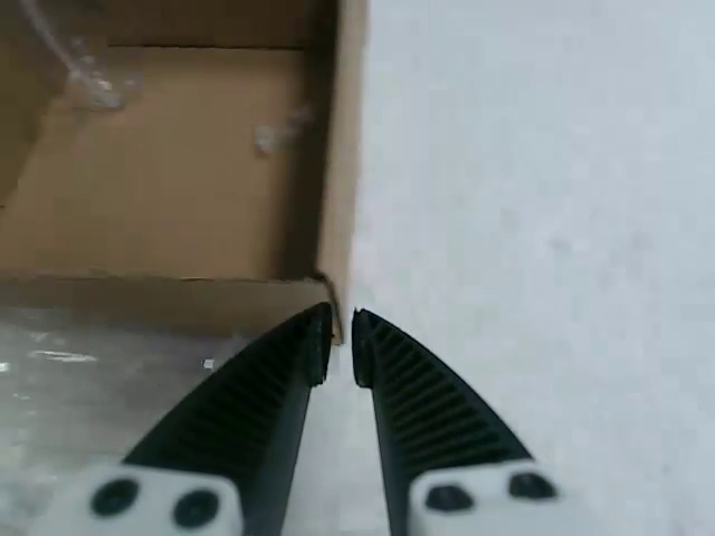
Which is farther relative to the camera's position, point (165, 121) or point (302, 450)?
point (165, 121)

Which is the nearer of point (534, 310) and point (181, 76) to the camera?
point (534, 310)

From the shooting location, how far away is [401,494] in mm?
84

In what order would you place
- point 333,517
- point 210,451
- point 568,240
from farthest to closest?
point 568,240 > point 333,517 > point 210,451

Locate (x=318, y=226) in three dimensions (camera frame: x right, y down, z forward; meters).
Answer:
(-0.020, -0.018, 0.209)

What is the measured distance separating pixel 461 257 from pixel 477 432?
4.57 inches

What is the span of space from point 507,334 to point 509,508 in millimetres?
116

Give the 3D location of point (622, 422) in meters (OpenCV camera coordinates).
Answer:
(0.087, 0.052, 0.172)

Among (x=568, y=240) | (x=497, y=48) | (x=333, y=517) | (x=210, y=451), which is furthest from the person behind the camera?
(x=497, y=48)

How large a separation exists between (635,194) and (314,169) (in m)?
0.139

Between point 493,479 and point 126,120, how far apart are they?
0.230 meters

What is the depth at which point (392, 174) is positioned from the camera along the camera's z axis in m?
0.225

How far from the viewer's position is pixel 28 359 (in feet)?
0.599

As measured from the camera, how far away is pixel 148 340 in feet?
0.600

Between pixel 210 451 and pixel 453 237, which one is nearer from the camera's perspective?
pixel 210 451

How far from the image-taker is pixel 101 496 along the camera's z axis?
0.074 metres

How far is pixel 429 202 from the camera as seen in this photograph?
217 millimetres

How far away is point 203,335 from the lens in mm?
180

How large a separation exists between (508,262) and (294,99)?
129 mm

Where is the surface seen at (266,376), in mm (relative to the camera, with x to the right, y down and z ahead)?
(-22, 23, 108)

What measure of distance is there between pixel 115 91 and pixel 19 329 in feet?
0.407

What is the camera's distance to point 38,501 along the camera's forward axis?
0.160 metres

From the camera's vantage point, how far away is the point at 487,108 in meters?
0.243
